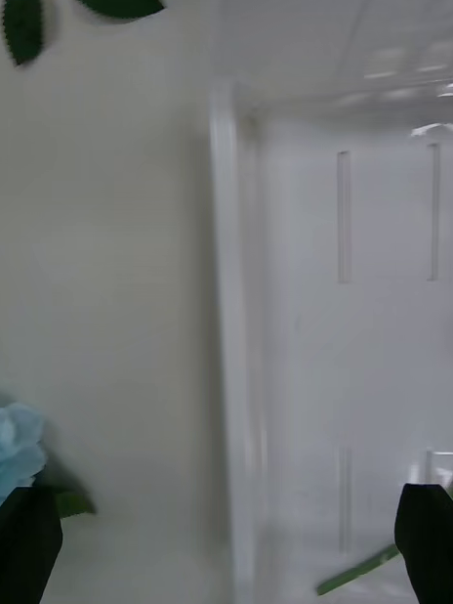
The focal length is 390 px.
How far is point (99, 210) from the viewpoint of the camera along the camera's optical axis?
252 mm

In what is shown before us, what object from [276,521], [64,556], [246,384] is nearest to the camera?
[246,384]

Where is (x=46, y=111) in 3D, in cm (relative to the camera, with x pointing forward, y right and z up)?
(24.8, -11.8, 12.5)

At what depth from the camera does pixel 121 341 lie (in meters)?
0.262

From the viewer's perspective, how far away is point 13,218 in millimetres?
262

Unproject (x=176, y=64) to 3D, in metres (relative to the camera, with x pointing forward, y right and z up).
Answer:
(0.232, -0.031, 0.144)

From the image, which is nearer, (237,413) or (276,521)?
(237,413)

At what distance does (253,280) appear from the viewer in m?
0.230

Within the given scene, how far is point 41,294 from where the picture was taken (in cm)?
26.7

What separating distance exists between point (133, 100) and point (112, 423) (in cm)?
21.7

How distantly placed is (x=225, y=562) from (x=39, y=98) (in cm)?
34.5

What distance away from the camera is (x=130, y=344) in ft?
0.857

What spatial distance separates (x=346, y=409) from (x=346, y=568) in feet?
0.359

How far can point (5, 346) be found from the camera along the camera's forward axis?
0.909 ft

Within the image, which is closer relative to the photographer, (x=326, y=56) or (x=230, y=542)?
(x=326, y=56)

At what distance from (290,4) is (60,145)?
0.163 metres

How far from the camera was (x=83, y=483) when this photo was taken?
0.926ft

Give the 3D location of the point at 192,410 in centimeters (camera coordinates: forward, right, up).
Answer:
(26.1, -2.3, -7.4)

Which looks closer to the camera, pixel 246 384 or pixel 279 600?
pixel 246 384

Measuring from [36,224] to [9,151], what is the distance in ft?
0.171

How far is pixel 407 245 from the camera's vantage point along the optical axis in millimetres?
216

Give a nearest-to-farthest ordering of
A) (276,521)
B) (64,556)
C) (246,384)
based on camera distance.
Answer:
(246,384)
(276,521)
(64,556)

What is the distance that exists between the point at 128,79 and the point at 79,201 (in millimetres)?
82
